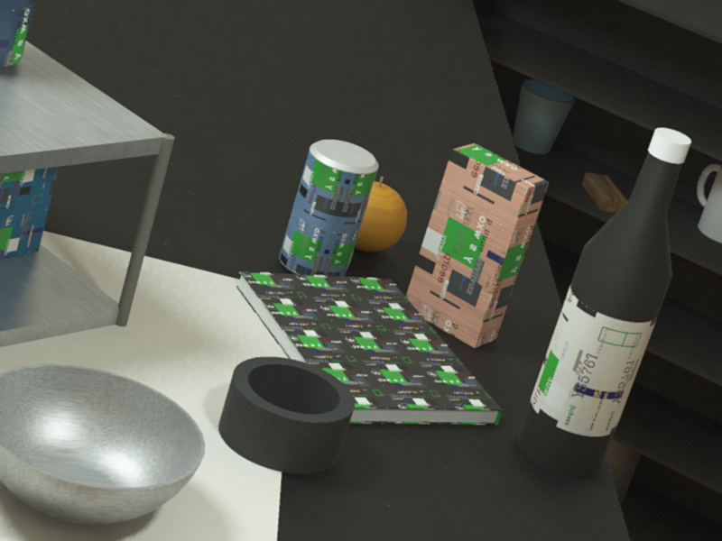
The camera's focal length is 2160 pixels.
The camera sees the can at (328, 209) at a depth of 2.0 m.
The camera sees the book at (369, 347) at a depth of 1.9 m.
The camera sees the bowl at (93, 444) at a depth of 1.6 m.
The camera sees pixel (240, 65) at a depth of 2.5 m.
The camera sees pixel (629, 371) at a depth of 1.8 m.
The camera sees pixel (573, 407) at a depth of 1.8 m.
Pixel (359, 309) lies at roughly 2.0 m from the camera.
